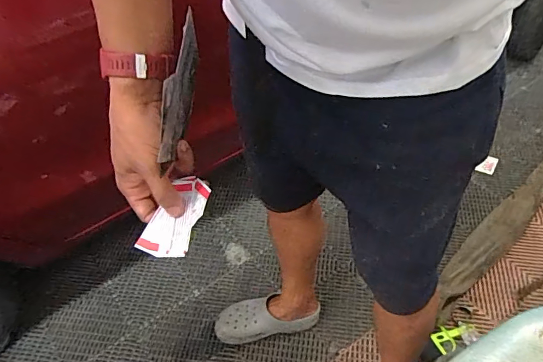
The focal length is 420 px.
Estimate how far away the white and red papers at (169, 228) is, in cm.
45.8
